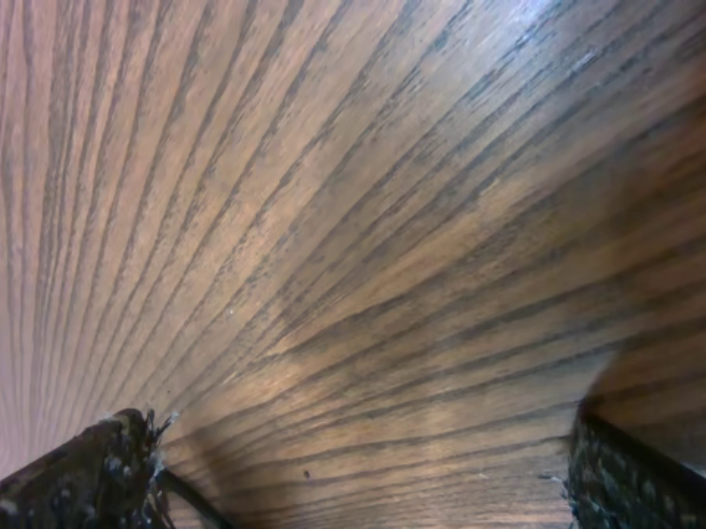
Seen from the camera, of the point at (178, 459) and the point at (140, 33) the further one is the point at (178, 459).
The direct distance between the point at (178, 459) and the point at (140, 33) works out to 0.18 m.
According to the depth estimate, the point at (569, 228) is 0.08 m from the camera.
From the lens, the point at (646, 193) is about 0.07 m away.
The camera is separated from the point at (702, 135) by 0.06 m.
